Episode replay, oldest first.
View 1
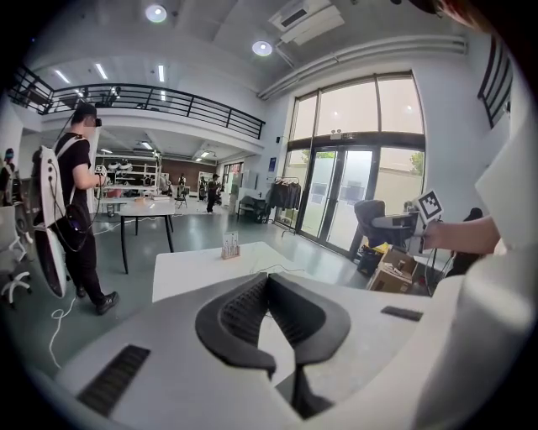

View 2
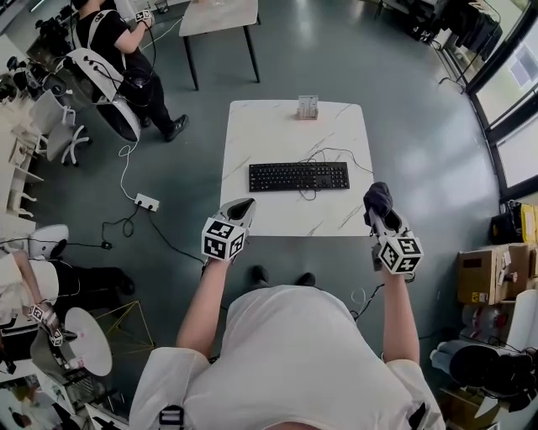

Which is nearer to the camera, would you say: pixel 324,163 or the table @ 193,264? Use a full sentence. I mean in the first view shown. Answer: Checking pixel 324,163 against the table @ 193,264, the one with less depth is the table @ 193,264.
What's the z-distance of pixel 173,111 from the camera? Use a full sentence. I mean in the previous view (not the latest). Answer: The camera sees pixel 173,111 at a depth of 8.2 feet.
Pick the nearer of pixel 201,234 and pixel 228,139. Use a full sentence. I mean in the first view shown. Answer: Of pixel 201,234 and pixel 228,139, the lower depth value goes to pixel 201,234.
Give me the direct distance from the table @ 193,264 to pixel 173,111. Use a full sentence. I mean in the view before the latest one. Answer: The direct distance between the table @ 193,264 and pixel 173,111 works out to 14.0 feet.
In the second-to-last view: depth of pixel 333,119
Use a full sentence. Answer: Relative to the camera, pixel 333,119 sits at a depth of 8.6 feet.
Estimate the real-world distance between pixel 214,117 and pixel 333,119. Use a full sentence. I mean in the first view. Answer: Pixel 214,117 and pixel 333,119 are 11.2 feet apart.
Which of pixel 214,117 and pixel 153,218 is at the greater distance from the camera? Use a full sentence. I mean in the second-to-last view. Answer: Checking pixel 214,117 against pixel 153,218, the farther from the camera turns out to be pixel 214,117.
